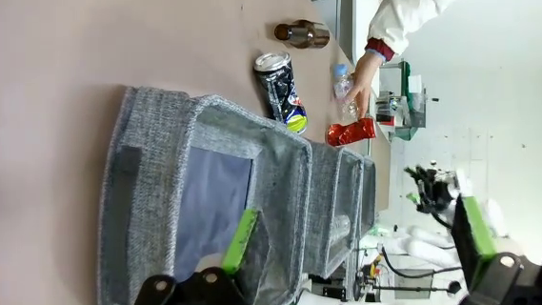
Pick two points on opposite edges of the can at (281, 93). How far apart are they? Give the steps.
True size ≈ 4.5 cm
Opposite edges: (267, 98), (295, 90)
Size in the image = √((295 − 267)² + (98 − 90)²) = 29 px
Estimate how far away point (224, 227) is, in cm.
41.6
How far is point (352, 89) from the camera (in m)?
0.911
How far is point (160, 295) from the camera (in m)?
0.085
